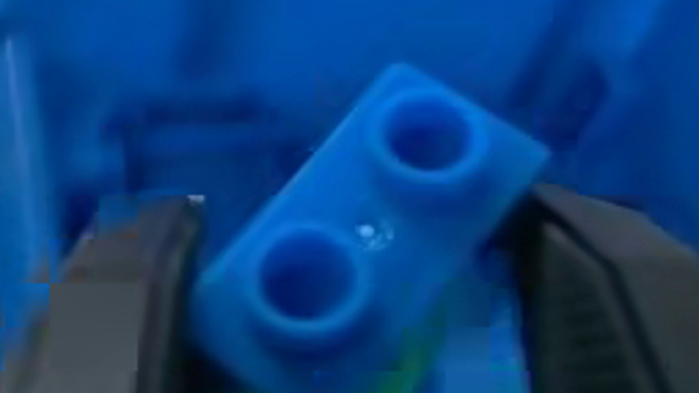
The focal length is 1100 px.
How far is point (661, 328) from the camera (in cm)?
7.1
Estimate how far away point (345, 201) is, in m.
0.09
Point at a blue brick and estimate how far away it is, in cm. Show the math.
Position in the image: (328, 287)
Opposite edges: (253, 390), (464, 101)
Apparent size = √((464 − 253)² + (390 − 101)²) = 358 px
True size ≈ 3.1 cm
Distance from the camera = focal length × true size / apparent size = 1100 × 3.1 / 358 = 9.5 cm
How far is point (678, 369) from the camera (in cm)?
6.7
